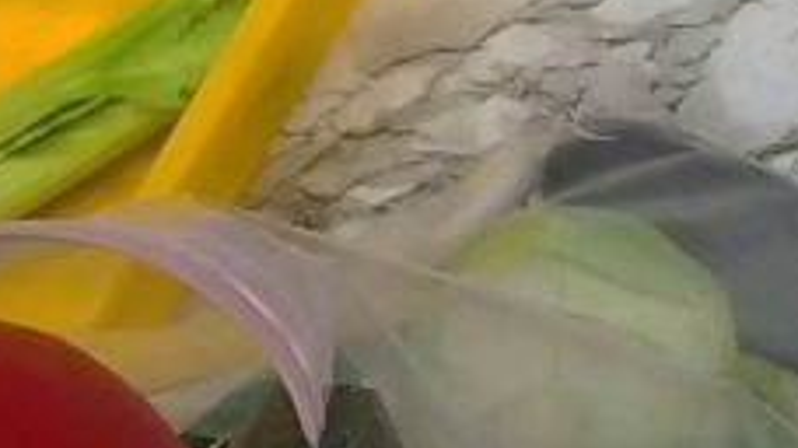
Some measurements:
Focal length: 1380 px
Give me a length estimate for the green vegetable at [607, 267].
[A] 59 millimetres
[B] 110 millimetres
[A] 59 millimetres

